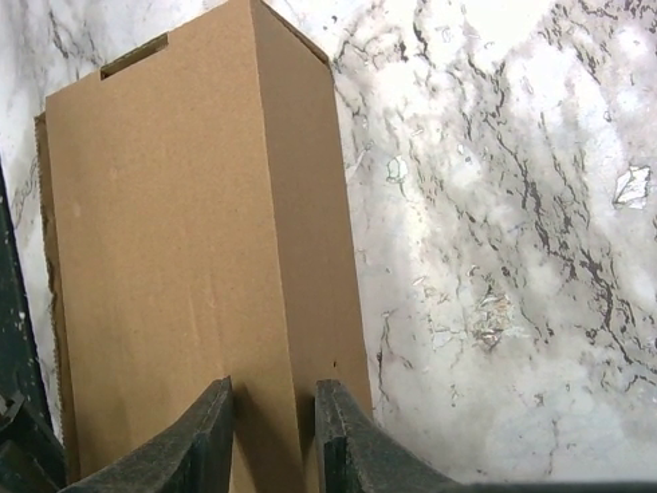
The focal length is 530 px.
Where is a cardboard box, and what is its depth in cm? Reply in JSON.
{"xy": [200, 253], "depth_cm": 15.4}
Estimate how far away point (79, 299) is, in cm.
18.3
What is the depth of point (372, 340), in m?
0.182
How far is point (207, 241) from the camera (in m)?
0.153
